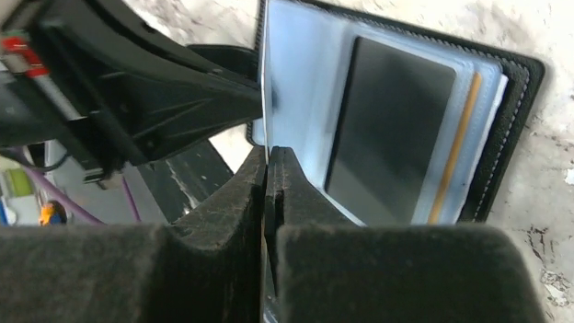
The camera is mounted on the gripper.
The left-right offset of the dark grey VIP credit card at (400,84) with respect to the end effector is 54 millimeters right.
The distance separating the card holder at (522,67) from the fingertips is 94 millimeters.
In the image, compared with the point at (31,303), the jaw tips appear higher.
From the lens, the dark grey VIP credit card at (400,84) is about 172 millimeters away.
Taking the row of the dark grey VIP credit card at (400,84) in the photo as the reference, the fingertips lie below it.
